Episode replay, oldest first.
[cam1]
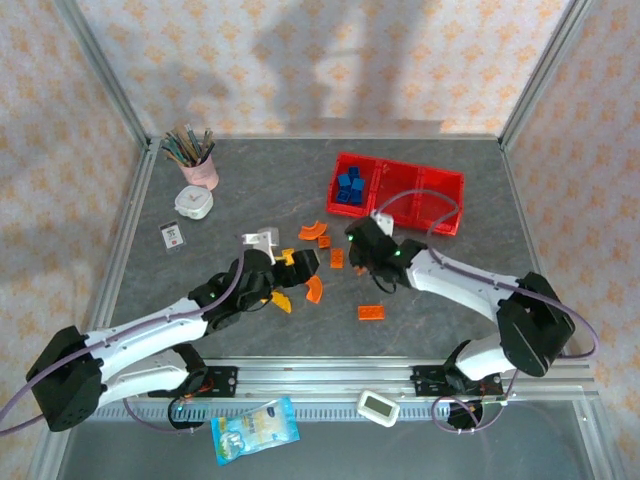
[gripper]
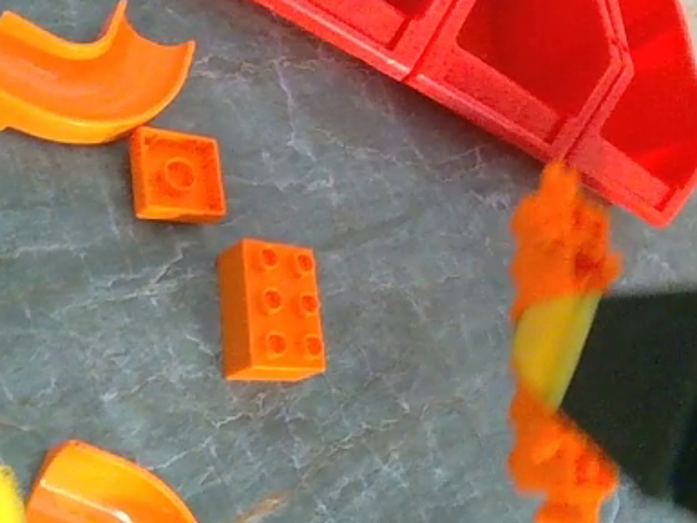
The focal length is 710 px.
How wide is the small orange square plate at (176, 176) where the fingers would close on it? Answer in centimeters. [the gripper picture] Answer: 3.4 cm
